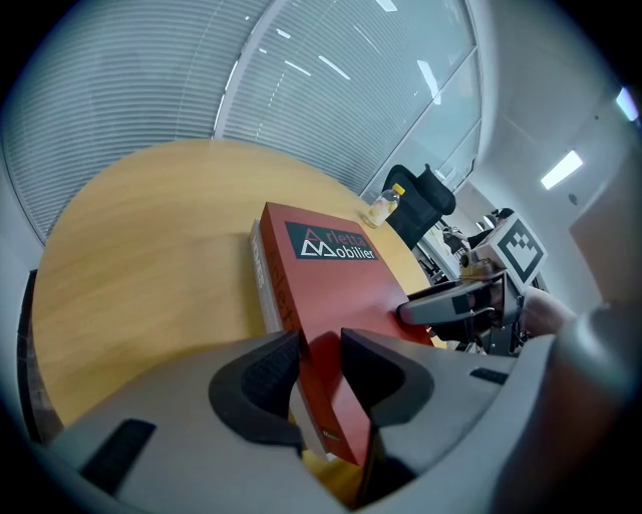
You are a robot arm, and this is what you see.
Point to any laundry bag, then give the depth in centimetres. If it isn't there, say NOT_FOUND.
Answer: NOT_FOUND
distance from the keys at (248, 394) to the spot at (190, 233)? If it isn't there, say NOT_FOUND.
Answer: NOT_FOUND
